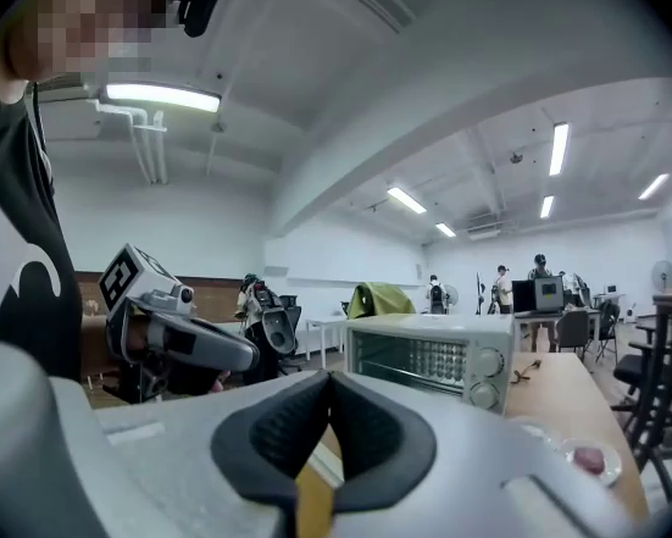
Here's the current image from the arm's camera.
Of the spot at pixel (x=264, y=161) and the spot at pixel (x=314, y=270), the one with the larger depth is the spot at pixel (x=314, y=270).
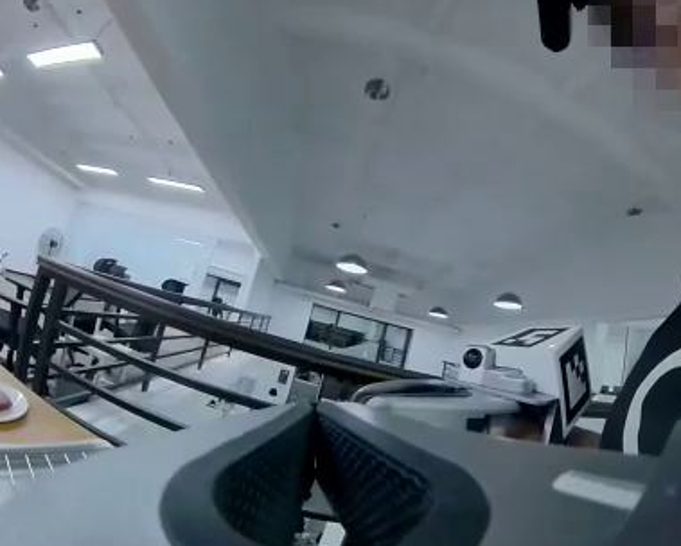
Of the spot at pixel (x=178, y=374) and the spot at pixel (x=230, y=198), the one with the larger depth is the spot at pixel (x=230, y=198).
